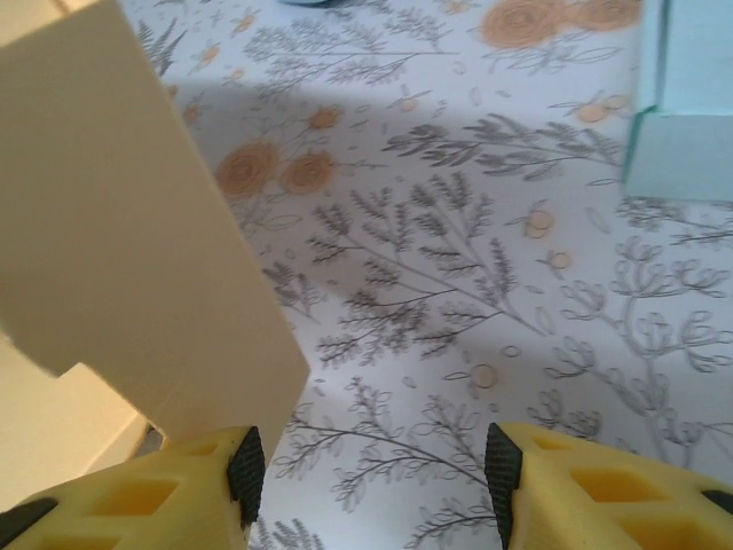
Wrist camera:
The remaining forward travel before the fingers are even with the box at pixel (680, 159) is 8.7 cm.
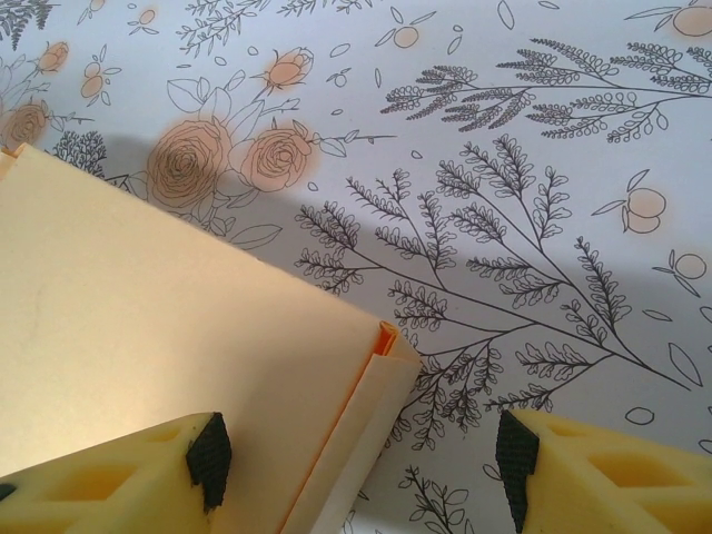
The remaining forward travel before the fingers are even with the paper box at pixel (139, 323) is 2.6 cm.
